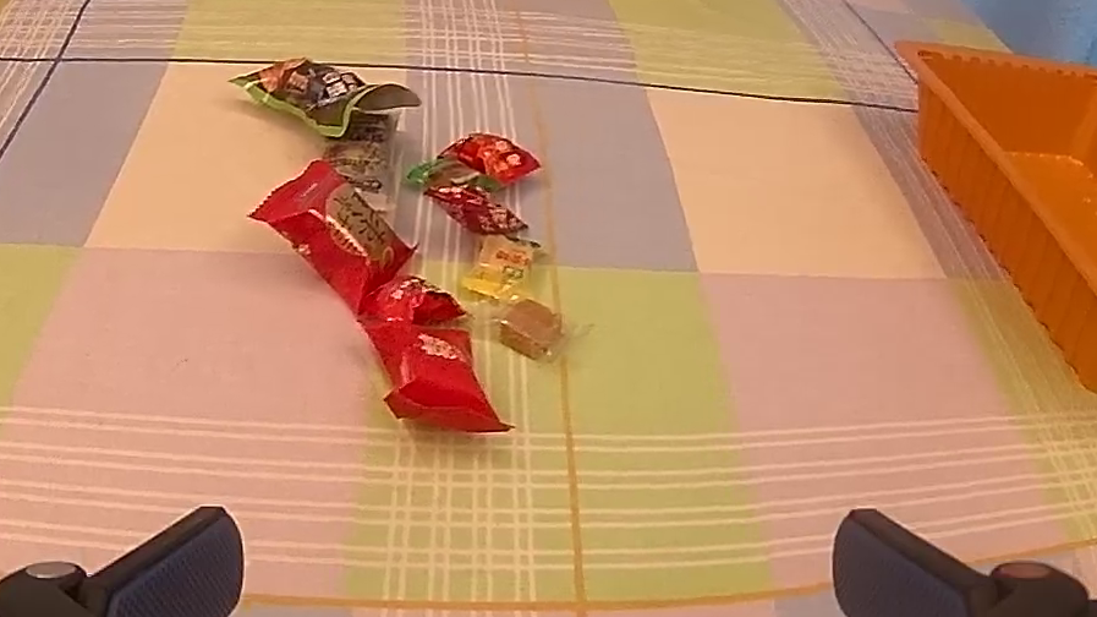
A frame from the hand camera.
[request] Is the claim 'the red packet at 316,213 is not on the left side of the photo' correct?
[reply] no
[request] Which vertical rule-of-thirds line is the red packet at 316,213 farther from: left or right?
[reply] right
